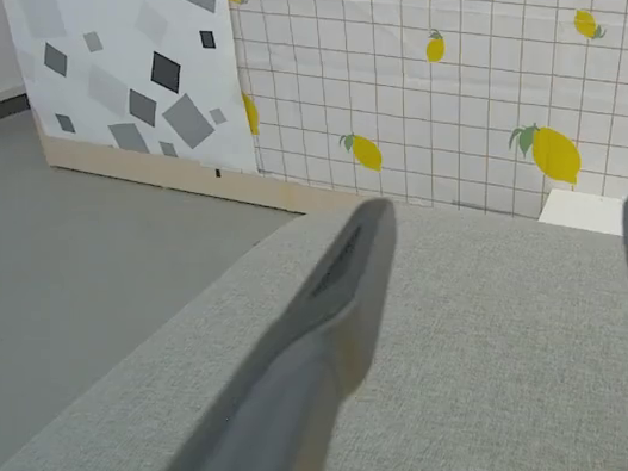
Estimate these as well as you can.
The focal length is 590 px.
How far apart are the spot at pixel (x=393, y=163) and the spot at pixel (x=367, y=165) in real space, point to point? Answer: 52 millimeters.
Quick one: depth of the spot at pixel (x=393, y=163)? Answer: 1029 millimeters.
What is the distance between the camera and the spot at pixel (x=321, y=101)? Answer: 1038 millimeters.
How far into the scene is the spot at pixel (x=367, y=165), counting from the camera? Answer: 1057 millimeters.
The spot at pixel (x=181, y=237) is how far from the camera? Answer: 1183 millimeters.
